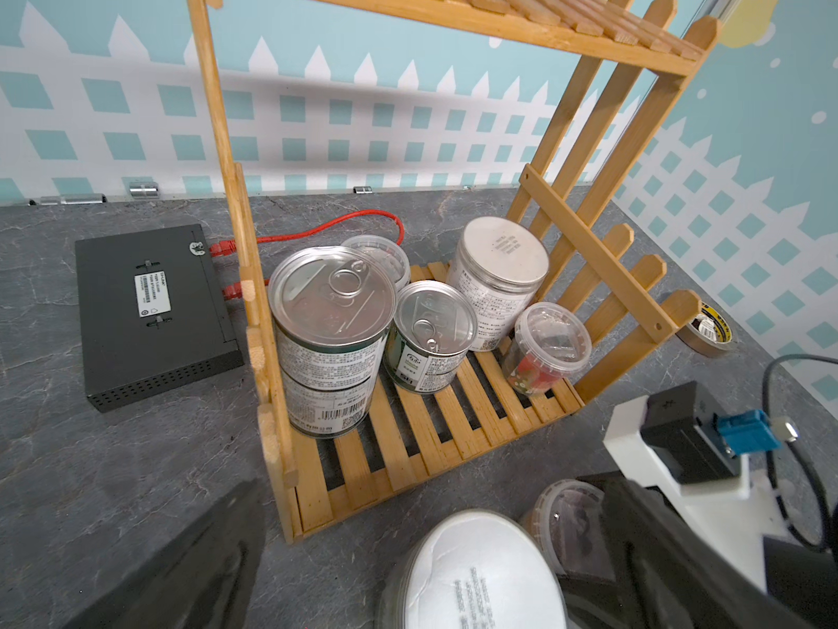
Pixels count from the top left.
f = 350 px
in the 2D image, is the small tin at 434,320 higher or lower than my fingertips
The small tin at 434,320 is higher in the 2D image.
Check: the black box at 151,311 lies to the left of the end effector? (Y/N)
Y
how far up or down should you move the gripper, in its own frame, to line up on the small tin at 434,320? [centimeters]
You'd move 6 cm down.
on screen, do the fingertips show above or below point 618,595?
The fingertips appear above point 618,595 in the frame.
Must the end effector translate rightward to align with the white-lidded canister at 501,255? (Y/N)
Y
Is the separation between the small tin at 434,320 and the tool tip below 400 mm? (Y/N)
Y
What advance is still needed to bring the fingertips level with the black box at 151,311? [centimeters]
About 20 cm.
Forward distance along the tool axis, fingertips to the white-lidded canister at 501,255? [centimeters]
Something like 23 cm.
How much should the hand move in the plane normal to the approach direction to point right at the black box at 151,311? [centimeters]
Move the gripper 23 cm left and 5 cm down.
